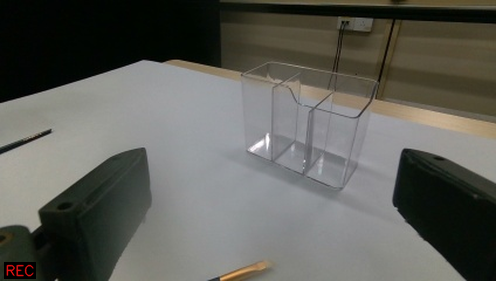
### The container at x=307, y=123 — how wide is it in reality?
12.8cm

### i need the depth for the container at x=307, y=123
24.6cm

